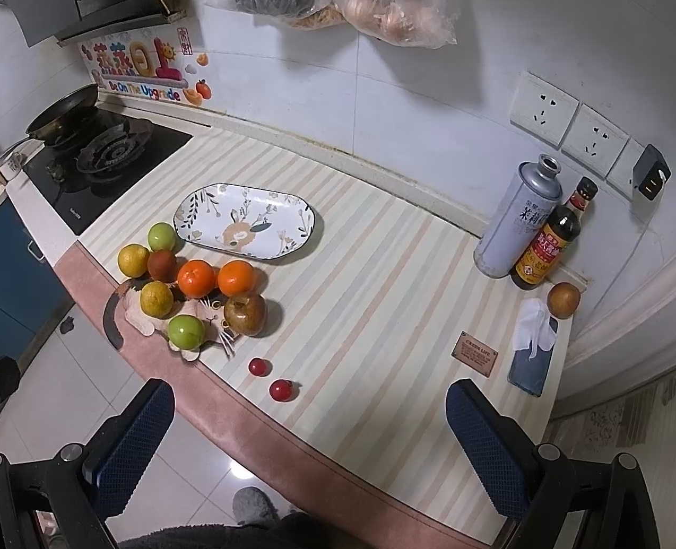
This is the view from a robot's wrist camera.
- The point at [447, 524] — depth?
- 338 millimetres.
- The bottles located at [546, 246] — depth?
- 451 millimetres.
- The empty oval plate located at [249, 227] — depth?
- 584 millimetres.
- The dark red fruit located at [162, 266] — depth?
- 491 millimetres.
